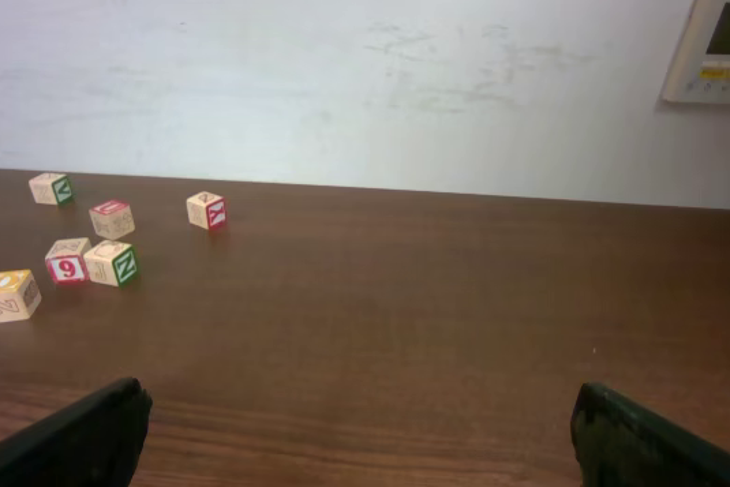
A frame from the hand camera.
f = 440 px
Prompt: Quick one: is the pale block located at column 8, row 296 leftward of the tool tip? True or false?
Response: true

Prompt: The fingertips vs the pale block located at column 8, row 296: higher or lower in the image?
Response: The fingertips are lower in the image.

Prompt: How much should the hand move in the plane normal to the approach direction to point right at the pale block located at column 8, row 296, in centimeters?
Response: Move 28.1 centimetres left and 11.6 centimetres down.

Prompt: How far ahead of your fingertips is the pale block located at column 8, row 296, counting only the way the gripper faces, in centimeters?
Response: The pale block located at column 8, row 296 is 22.7 centimetres ahead.

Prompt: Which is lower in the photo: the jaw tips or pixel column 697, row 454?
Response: In the photo, pixel column 697, row 454 appears lower than the jaw tips.

